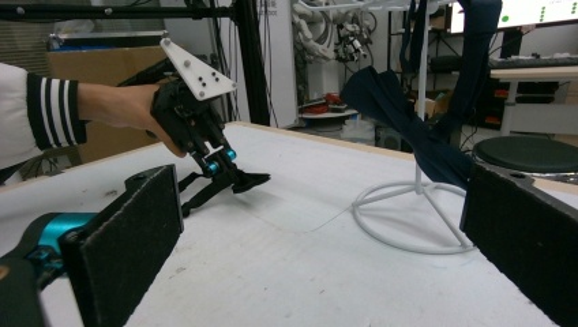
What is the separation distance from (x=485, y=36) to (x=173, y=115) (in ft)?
1.019

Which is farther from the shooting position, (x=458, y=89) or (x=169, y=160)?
(x=169, y=160)

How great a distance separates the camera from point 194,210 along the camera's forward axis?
0.361m

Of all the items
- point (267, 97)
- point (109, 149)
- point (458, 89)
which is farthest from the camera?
point (109, 149)

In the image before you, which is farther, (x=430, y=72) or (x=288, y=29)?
(x=430, y=72)

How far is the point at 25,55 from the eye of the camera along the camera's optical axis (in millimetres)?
2331

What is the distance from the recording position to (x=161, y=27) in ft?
7.504

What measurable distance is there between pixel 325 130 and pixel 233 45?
156.1 centimetres

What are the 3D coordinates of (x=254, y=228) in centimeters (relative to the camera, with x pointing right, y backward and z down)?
(-3.7, -31.6, 7.0)

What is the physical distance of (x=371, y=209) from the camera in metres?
0.329

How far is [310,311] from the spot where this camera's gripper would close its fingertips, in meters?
0.141

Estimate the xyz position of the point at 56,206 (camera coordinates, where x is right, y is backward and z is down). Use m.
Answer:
(-0.323, -0.408, 0.061)

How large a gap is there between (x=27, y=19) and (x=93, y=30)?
1.045 m

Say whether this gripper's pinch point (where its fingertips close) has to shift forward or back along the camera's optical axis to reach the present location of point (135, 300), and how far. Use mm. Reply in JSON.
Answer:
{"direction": "back", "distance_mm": 46}

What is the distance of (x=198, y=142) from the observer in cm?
36.5

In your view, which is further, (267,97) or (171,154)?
(267,97)

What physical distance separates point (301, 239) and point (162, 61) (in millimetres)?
277

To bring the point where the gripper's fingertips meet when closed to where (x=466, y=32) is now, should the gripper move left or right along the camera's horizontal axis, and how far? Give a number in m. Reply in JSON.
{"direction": "right", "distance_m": 0.100}

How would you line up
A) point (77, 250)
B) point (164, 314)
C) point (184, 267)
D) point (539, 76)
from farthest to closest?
point (539, 76)
point (184, 267)
point (164, 314)
point (77, 250)

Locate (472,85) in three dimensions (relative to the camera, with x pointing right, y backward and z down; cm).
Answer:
(11.8, -19.0, -5.0)

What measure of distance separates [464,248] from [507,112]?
1632mm

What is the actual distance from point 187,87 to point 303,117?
272.5 cm

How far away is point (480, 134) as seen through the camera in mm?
2303

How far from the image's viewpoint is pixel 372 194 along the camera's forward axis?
360mm

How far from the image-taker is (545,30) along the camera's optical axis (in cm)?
214.7

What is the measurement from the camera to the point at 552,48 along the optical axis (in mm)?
2055

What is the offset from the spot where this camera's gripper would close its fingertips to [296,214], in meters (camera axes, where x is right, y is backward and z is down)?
(-0.001, -0.221, 0.052)
